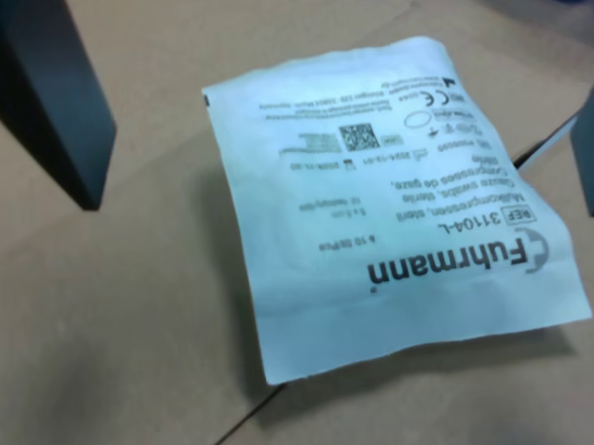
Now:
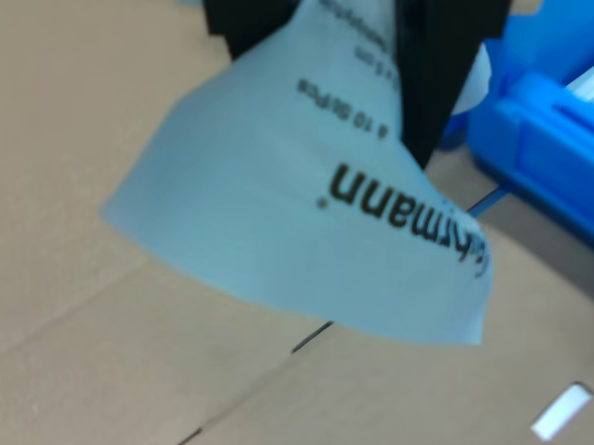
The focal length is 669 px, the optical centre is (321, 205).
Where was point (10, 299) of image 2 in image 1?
[4, 184]
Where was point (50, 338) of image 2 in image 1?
[73, 231]
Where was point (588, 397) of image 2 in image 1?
out of view
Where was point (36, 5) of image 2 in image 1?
out of view
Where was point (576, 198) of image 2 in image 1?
out of view
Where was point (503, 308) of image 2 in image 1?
out of view
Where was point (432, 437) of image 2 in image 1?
out of view
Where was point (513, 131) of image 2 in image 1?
out of view
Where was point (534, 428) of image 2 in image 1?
out of view
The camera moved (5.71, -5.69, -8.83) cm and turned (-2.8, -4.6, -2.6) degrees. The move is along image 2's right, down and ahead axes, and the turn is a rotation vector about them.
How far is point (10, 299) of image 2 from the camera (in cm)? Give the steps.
Match in image 1: (4, 184)
Lens distortion: small
Corrected for the turn = (4, 184) rotated by (2.8, 4.6, 2.6) degrees = (69, 140)
Parallax in y = 140 − 299 = -159 px
Pixels from centre = 140 − 205 = -65 px
Depth = (focal length × move down − pixels from centre × move ahead) ÷ parallax = (669 × (-5.69) − (-65) × (-8.83)) ÷ (-159) = (-3806.61 − 573.95) ÷ (-159) = -4380.56 ÷ (-159) = 27.6 cm
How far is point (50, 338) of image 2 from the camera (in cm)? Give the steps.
Match in image 1: (73, 231)
Lens distortion: small
Corrected for the turn = (73, 231) rotated by (2.8, 4.6, 2.6) degrees = (132, 188)
Parallax in y = 188 − 338 = -150 px
Pixels from centre = 188 − 205 = -17 px
Depth = (focal length × move down − pixels from centre × move ahead) ÷ parallax = (669 × (-5.69) − (-17) × (-8.83)) ÷ (-150) = (-3806.61 − 150.11) ÷ (-150) = -3956.72 ÷ (-150) = 26.4 cm
